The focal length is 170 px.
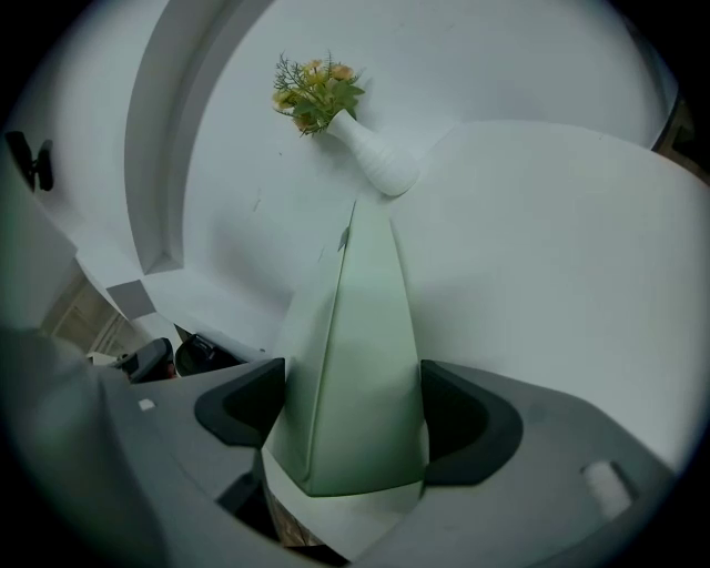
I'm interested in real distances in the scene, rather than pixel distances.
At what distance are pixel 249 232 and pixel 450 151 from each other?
633 millimetres

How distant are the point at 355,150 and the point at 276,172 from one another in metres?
0.247

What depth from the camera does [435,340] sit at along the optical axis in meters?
0.122

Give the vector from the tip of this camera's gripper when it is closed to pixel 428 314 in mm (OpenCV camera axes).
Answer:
(73, -23, 35)

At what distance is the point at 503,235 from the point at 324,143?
1.412 feet

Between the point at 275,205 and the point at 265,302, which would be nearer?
the point at 275,205

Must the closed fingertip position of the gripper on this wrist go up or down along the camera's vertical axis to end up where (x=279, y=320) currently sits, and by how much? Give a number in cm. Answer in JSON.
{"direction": "down", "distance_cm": 17.3}

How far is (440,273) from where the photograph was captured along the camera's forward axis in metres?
0.153

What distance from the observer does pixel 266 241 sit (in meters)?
0.550

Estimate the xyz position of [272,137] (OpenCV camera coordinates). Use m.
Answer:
(-0.211, -0.372, 0.325)

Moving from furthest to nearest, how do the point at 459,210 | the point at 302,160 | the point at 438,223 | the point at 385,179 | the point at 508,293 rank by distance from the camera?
the point at 302,160 > the point at 385,179 > the point at 438,223 > the point at 459,210 > the point at 508,293

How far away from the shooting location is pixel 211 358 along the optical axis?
2.467ft

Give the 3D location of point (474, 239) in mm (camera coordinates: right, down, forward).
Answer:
(115, -40, 138)

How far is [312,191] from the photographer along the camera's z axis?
0.430 metres

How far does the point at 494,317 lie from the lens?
0.307ft

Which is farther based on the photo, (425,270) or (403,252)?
(403,252)

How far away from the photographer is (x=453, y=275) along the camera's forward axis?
140mm

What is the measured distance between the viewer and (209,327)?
0.686 m

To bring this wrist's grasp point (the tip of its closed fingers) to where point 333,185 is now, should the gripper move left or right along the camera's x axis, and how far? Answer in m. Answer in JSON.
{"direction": "left", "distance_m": 0.051}

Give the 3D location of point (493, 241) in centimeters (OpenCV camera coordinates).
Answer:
(12.1, -3.5, 12.0)

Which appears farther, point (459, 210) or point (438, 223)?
point (438, 223)

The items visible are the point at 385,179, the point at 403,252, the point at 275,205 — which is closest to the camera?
the point at 403,252

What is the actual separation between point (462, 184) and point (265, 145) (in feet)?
1.541

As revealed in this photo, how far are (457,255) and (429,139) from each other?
37.2 centimetres

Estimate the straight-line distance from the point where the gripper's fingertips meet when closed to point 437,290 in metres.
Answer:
0.104

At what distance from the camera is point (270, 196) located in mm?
441

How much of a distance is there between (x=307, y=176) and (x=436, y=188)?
1.098ft
